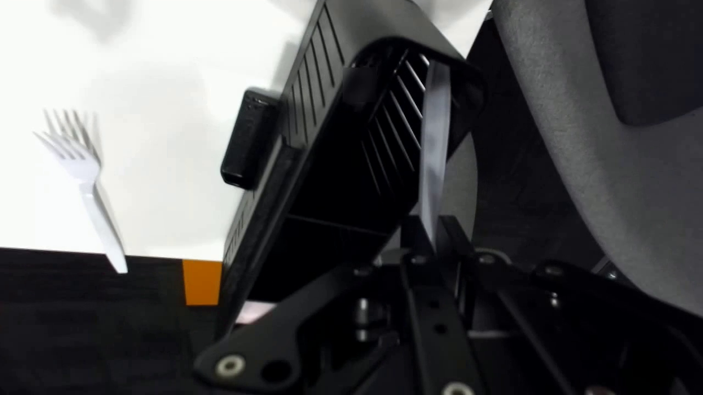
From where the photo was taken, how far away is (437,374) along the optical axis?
7.3 centimetres

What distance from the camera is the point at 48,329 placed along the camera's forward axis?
1434 millimetres

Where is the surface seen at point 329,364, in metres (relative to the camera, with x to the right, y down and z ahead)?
(-0.007, 0.044, 0.107)

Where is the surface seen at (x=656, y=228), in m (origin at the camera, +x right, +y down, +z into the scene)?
(0.454, 0.044, 0.607)

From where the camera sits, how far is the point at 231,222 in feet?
1.104

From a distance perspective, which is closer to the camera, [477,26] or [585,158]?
[477,26]

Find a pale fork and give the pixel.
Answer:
(434, 137)

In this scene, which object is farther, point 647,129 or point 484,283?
point 647,129

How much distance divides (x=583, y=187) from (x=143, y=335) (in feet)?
5.245

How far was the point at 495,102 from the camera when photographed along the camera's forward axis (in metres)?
1.067

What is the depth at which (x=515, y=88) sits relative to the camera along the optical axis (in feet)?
3.431

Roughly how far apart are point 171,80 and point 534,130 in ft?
3.620

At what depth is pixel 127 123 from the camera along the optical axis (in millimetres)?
263

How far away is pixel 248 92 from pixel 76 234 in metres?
0.189

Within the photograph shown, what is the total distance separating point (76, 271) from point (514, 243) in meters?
1.490

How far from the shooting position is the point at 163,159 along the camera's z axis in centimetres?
28.6

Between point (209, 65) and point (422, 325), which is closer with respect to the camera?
point (422, 325)

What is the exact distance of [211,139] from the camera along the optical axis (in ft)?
0.922
